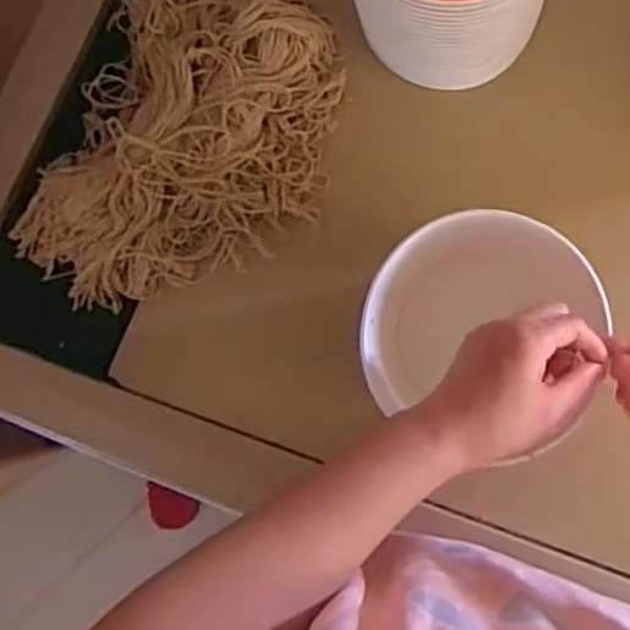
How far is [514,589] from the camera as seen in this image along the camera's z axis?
0.479 m

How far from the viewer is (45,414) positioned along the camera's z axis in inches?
30.44

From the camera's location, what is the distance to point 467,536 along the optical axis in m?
0.594

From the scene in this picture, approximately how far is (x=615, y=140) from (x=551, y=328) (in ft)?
1.605

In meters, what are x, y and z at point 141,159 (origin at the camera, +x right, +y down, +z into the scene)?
(-0.135, -0.127, 0.617)

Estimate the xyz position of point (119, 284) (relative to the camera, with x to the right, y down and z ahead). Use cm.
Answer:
(-15.7, -3.1, 66.8)

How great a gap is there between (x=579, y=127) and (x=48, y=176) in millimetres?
565

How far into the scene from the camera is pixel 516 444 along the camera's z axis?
435 millimetres

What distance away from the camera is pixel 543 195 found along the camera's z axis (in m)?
0.869

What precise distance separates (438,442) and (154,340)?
314 mm

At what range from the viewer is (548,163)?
85.3 cm

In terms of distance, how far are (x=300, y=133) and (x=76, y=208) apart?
18.6 centimetres

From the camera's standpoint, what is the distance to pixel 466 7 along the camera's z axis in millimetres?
476

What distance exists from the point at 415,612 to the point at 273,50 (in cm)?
40.4

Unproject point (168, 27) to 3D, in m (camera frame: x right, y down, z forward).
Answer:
(-0.120, -0.237, 0.612)

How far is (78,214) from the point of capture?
25.19 inches

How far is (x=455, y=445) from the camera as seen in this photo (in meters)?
0.436
